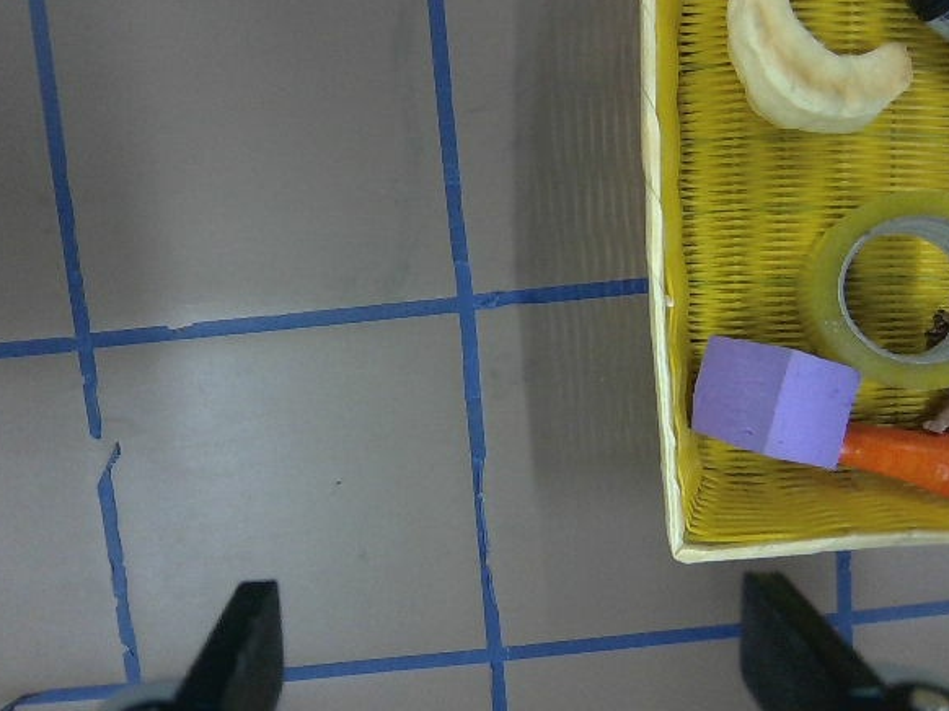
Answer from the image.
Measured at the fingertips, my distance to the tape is 38.2 cm.
